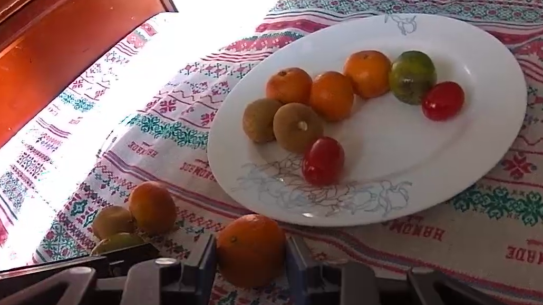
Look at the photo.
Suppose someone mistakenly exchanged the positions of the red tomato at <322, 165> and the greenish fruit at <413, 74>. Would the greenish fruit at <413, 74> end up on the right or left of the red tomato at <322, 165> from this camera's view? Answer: Left
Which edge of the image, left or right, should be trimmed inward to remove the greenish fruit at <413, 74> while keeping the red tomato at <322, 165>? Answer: Right
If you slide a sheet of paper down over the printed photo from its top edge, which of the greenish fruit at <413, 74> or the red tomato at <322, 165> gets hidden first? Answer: The greenish fruit
